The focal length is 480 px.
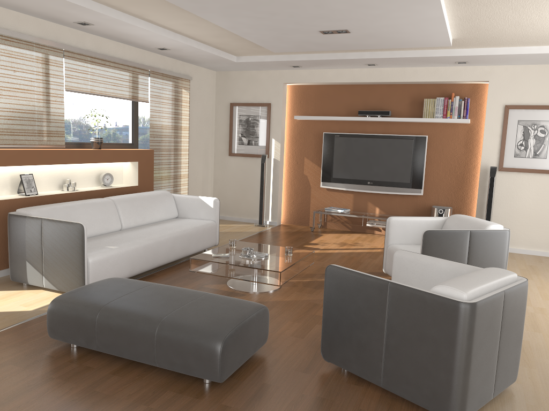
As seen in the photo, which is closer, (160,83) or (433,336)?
(433,336)

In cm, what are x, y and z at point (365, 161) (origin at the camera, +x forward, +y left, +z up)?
(735, -140, 68)

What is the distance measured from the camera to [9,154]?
14.7ft

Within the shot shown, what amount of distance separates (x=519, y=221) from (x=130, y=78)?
550 centimetres

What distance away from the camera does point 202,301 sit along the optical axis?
9.99 feet

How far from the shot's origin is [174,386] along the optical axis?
2659mm

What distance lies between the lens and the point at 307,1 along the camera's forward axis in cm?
382

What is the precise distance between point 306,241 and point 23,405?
15.4 feet

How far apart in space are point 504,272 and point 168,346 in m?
1.93

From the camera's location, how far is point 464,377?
2296 mm

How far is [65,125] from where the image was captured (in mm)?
5501

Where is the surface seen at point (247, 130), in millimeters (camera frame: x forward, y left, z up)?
(7889, 449, 1250)

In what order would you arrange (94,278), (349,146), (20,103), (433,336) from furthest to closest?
(349,146)
(20,103)
(94,278)
(433,336)

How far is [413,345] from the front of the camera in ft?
8.08

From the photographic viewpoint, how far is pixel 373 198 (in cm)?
745

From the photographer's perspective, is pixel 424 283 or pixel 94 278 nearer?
pixel 424 283

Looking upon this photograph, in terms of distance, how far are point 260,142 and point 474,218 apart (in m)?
4.01

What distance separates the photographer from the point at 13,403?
2423mm

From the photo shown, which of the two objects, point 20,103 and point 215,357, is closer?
point 215,357

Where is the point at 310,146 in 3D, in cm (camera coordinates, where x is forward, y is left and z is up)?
(777, -58, 96)

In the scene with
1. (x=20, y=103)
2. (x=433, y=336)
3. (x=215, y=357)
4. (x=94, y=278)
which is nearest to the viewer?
(x=433, y=336)

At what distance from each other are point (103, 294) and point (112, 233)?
196 cm

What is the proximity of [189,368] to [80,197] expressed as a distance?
3.36m
